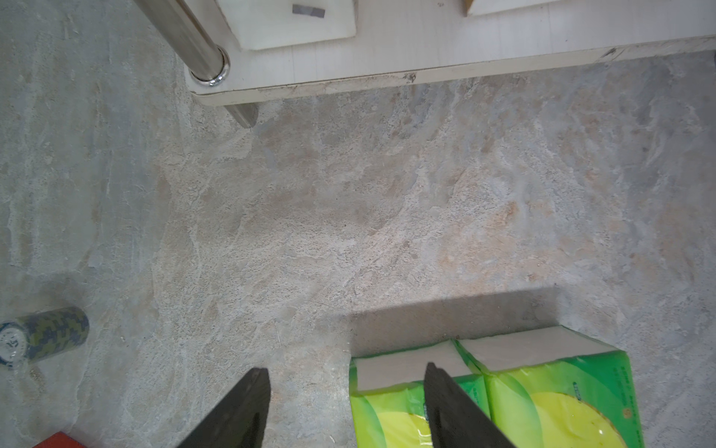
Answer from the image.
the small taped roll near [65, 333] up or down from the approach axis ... down
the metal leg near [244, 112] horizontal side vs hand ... left
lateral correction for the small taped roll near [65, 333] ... left
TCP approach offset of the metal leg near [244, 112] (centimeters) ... 19
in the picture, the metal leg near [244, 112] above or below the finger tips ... above
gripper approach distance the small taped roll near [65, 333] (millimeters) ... 102
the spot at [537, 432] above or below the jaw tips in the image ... below
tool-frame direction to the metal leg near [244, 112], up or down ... up
